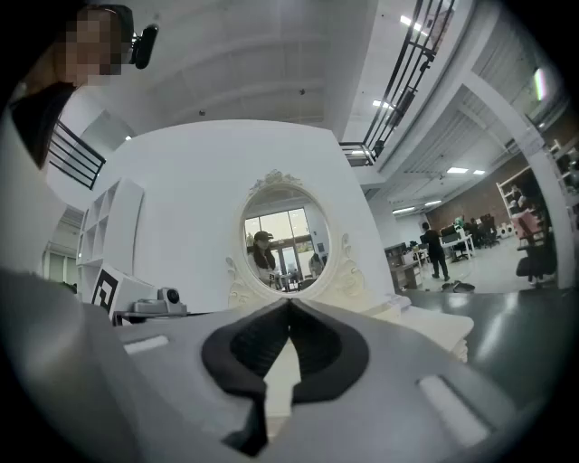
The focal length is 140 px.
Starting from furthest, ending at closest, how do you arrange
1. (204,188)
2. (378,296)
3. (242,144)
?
(242,144), (204,188), (378,296)

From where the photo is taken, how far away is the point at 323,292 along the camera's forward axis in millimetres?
582

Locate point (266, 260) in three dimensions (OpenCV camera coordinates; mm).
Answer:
(-120, 149, 684)

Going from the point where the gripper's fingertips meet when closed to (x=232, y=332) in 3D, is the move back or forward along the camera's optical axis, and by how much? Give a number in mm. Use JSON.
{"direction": "back", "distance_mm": 50}

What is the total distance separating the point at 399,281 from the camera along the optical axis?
279.3cm

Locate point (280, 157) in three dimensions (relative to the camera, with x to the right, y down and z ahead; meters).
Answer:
(-0.064, -0.484, 0.823)

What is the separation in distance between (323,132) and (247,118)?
12.559ft

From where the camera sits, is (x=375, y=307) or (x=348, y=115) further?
(x=348, y=115)

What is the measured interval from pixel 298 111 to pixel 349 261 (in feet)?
16.217

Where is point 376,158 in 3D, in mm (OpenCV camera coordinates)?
(2001, -1685, 2597)

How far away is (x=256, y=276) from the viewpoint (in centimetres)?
64.3

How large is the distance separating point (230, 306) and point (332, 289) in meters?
0.485

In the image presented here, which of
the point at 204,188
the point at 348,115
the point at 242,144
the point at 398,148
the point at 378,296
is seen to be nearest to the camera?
the point at 378,296

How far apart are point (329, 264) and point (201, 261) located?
25.03 inches

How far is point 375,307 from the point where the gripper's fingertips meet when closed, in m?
0.530

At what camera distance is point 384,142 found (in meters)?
2.381

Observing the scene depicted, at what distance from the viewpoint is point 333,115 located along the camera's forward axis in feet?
11.698

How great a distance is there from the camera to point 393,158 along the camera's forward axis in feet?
6.701

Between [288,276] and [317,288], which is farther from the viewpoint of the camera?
[288,276]

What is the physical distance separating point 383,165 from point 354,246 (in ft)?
8.955

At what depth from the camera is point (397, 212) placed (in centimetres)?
386.2

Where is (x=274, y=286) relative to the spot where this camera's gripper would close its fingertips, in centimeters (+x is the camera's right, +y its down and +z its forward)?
(-6.7, 21.2, 52.6)

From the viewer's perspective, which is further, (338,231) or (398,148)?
(398,148)

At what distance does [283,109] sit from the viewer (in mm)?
3346

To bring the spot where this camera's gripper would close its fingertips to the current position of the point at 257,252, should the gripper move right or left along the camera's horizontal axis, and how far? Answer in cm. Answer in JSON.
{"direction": "left", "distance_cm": 16.2}

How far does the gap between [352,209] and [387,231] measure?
11.870 ft

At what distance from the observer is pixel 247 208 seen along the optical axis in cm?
72.1
